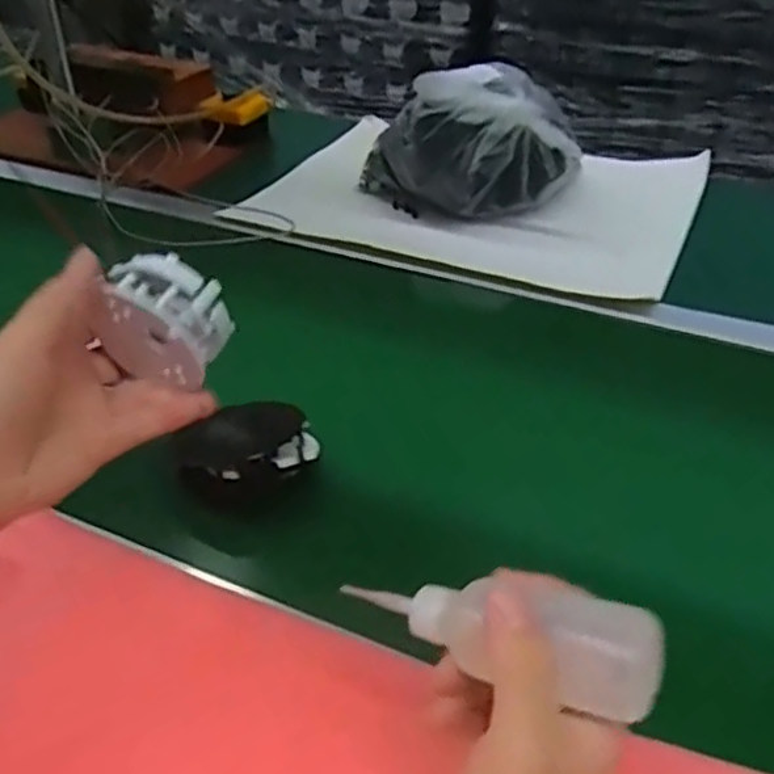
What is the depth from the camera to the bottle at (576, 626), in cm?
28.5
